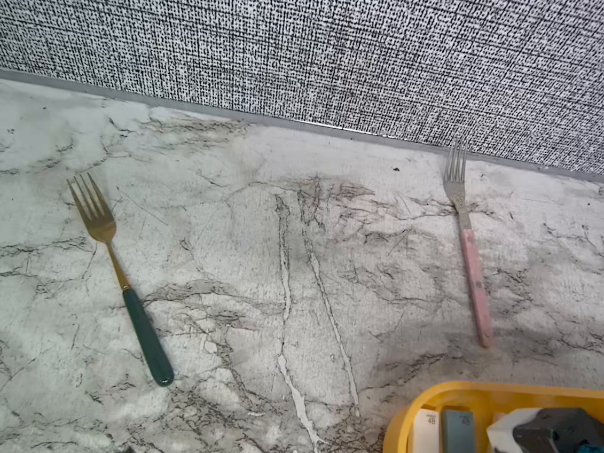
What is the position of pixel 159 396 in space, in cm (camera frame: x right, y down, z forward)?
(-11.2, 12.6, 27.1)

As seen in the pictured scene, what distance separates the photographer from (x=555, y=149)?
17.91 inches

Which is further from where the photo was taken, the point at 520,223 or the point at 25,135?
the point at 520,223

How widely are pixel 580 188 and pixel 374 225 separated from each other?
0.886 ft

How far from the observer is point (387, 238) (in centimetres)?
36.6

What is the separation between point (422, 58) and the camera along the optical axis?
0.382 m

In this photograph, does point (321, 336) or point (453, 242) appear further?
point (453, 242)

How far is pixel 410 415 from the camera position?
0.772 feet

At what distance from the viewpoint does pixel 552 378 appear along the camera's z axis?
325 millimetres

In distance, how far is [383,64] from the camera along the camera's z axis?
0.389 meters

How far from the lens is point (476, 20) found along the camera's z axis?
35.1 centimetres

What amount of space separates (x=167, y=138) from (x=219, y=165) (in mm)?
60

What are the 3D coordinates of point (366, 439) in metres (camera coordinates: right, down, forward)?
(0.053, 0.164, 0.278)

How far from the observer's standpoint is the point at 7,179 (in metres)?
0.332

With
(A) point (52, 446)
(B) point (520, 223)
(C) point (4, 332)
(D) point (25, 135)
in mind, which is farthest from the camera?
(B) point (520, 223)

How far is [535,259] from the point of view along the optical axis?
380 mm

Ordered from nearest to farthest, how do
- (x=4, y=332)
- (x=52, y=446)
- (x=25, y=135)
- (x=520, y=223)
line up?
1. (x=52, y=446)
2. (x=4, y=332)
3. (x=25, y=135)
4. (x=520, y=223)

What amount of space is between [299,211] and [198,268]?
0.112m

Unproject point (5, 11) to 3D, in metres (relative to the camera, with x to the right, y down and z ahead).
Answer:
(-0.285, -0.191, 0.368)

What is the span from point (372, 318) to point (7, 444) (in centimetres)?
29.7

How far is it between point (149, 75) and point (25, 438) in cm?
33.8

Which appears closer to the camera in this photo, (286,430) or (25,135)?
(286,430)

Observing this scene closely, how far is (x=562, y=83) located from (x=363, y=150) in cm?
21.4
